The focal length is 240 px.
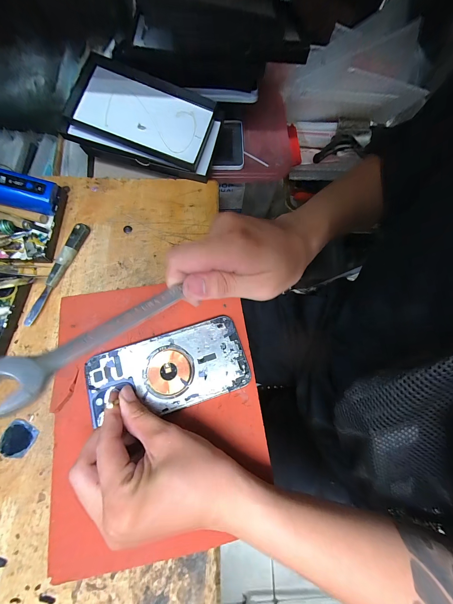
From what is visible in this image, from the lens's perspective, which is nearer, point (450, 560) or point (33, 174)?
point (450, 560)

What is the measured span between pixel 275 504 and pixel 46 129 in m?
0.778

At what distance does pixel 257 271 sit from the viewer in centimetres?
17.0

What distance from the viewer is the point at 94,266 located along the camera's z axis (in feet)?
0.937

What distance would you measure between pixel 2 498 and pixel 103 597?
12.3 cm

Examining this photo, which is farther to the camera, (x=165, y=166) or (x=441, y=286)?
(x=165, y=166)

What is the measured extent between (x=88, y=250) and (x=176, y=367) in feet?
0.606

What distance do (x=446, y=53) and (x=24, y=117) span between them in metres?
0.802

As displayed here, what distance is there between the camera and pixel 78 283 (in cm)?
27.8

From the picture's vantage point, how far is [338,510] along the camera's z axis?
0.203m

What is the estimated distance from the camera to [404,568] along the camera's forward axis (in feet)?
0.594

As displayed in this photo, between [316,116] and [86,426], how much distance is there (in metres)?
0.596

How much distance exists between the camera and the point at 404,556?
18.6 centimetres

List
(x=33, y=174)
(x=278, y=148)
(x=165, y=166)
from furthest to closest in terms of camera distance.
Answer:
(x=33, y=174) > (x=278, y=148) > (x=165, y=166)

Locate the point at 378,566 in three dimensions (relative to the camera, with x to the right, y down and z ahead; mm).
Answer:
(115, 200, 179)

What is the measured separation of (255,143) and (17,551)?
1.850 feet

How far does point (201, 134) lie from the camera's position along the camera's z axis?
0.313m

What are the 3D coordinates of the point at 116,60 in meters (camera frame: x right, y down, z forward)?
(-0.140, -0.307, 0.300)

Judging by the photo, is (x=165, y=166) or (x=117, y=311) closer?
(x=117, y=311)

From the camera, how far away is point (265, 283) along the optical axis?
0.579 feet

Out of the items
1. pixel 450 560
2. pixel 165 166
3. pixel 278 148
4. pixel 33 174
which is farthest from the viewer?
pixel 33 174

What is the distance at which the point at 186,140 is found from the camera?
0.312 meters

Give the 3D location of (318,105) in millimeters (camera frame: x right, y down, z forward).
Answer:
(161, -344, 411)
